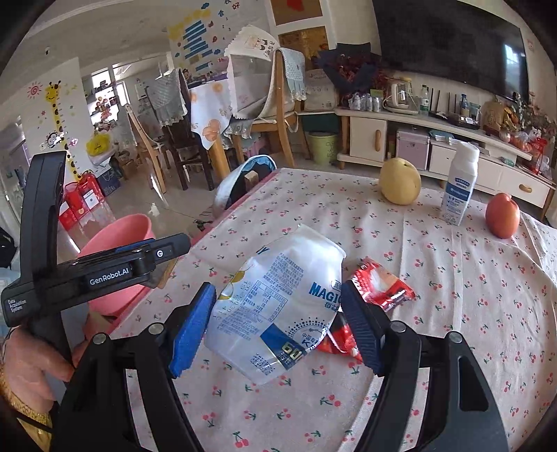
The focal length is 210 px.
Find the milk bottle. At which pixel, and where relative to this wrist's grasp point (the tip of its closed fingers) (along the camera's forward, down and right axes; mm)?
(460, 181), offset (105, -111, 273)

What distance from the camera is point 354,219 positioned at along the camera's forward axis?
32.7 centimetres

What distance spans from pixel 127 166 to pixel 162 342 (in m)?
3.523

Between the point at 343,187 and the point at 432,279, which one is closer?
the point at 432,279

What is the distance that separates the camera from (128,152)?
8.698 ft

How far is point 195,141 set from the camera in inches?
52.59

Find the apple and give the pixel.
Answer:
(503,216)

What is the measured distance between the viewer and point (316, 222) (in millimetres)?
335

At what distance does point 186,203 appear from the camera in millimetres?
1481

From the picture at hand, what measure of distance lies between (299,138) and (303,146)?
7.4 centimetres

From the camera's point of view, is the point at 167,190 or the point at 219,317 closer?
the point at 219,317

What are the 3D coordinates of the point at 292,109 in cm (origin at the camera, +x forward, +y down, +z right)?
(141.2, -89.7, 9.4)

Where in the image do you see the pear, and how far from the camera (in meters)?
[400, 181], 0.307 meters

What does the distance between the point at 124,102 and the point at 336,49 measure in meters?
4.222

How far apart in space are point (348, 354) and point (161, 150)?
75.82 inches

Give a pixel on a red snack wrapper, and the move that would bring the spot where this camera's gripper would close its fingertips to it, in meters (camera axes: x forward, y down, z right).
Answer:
(379, 289), offset (0.070, 0.024, 0.102)

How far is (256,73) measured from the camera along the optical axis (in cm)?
116.7

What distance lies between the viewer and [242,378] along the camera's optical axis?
6.59 inches

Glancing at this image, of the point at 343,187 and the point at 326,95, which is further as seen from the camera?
the point at 326,95

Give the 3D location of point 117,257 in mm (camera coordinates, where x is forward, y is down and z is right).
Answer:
(98, 16, -95)

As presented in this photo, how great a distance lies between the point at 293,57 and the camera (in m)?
1.036
